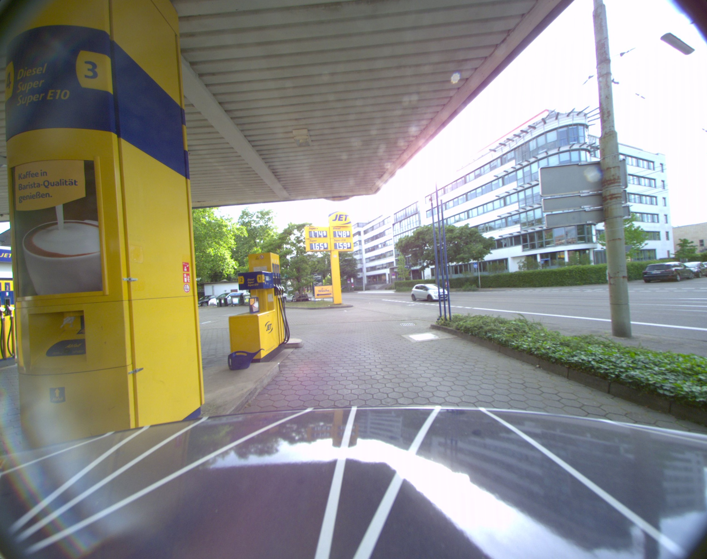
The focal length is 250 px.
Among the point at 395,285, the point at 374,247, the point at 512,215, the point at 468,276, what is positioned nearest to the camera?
the point at 512,215

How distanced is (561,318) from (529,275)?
65.3 ft

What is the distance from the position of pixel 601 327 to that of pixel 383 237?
6531 cm

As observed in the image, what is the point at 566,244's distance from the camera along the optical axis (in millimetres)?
31004

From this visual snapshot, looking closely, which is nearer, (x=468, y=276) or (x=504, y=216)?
(x=504, y=216)

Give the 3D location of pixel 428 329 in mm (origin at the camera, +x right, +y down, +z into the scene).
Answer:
(2714, 1744, 9201)

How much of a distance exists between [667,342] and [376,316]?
396 inches

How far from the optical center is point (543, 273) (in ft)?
84.0

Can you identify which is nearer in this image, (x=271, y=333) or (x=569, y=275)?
(x=271, y=333)

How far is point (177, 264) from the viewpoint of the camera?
2.58m

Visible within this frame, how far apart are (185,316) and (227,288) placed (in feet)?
124

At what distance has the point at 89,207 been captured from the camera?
1.81 meters

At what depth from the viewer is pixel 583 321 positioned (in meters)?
9.02

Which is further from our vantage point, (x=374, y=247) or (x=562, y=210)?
(x=374, y=247)

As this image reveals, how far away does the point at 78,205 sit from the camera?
1.79 m

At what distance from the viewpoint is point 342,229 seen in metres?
21.1

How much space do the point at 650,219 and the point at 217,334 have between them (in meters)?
67.3

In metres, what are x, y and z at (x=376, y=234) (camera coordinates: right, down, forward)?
(6.64, -14.48, 75.16)

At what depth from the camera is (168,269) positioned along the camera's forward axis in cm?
247

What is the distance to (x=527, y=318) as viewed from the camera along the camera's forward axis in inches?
419

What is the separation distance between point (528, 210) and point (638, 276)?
45.7 feet

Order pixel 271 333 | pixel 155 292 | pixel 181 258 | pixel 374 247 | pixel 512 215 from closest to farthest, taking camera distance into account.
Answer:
pixel 155 292 < pixel 181 258 < pixel 271 333 < pixel 512 215 < pixel 374 247

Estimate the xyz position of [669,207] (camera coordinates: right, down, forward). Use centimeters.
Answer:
(5789, -1382, 4573)
